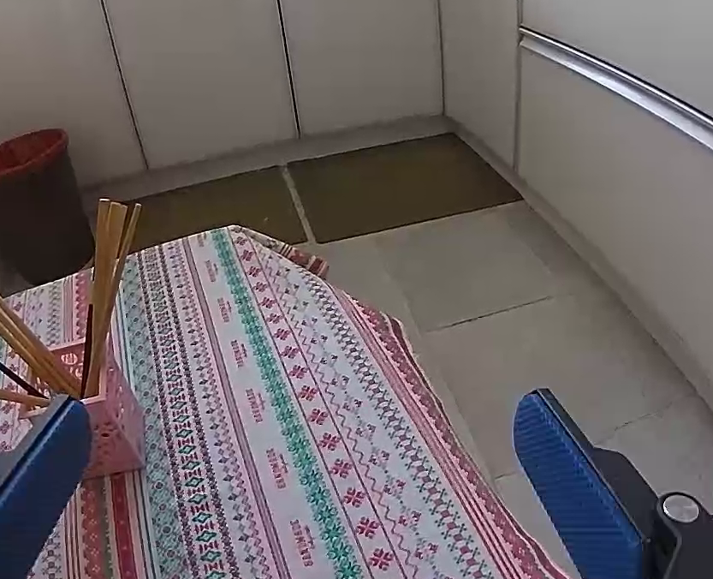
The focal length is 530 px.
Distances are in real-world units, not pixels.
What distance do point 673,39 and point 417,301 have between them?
2.006 feet

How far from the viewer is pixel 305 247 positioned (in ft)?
3.63

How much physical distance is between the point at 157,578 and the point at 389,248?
2.718 feet

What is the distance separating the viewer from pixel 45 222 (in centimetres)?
99.4

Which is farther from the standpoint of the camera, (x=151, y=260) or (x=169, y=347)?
(x=151, y=260)

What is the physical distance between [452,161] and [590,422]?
0.82 m

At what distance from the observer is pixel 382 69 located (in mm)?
1262

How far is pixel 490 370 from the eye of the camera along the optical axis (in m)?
0.81

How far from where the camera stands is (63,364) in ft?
1.30

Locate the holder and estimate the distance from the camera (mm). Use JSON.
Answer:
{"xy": [112, 425], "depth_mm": 370}

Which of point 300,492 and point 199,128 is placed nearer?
point 300,492

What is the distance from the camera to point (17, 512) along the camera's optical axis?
0.227ft

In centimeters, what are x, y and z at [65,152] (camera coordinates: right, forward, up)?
(-62.2, 98.3, 28.9)

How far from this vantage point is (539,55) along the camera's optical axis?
0.86 m

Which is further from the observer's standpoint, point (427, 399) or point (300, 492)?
point (427, 399)

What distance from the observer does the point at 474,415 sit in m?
0.75

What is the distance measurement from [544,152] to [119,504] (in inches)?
36.17

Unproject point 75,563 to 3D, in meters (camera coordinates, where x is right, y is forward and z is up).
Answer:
(-0.217, 0.339, -0.225)
